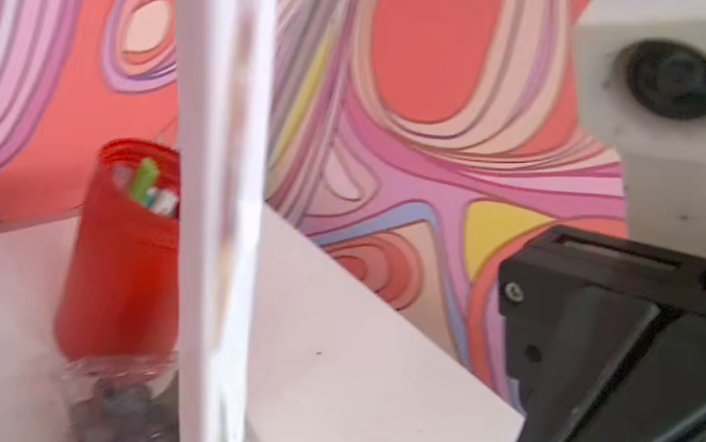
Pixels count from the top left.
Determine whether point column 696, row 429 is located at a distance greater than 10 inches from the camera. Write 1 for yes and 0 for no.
0
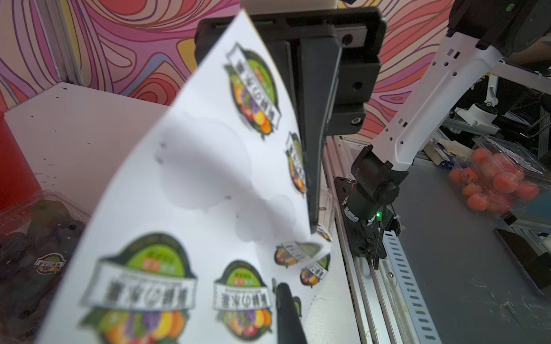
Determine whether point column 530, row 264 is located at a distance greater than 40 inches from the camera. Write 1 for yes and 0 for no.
0
